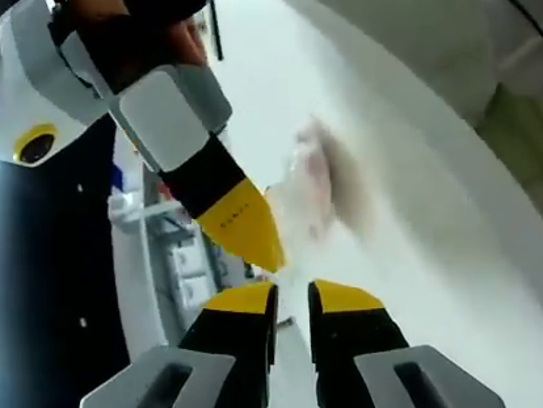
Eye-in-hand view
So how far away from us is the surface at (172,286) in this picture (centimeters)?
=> 279.9
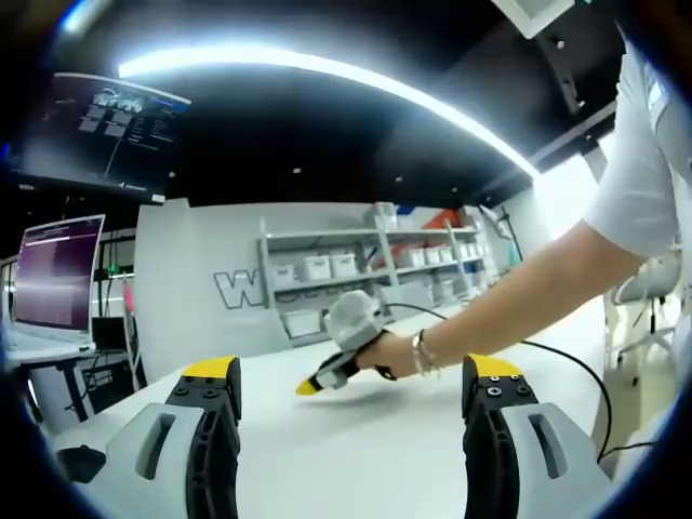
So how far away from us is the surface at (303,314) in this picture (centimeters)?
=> 252.8
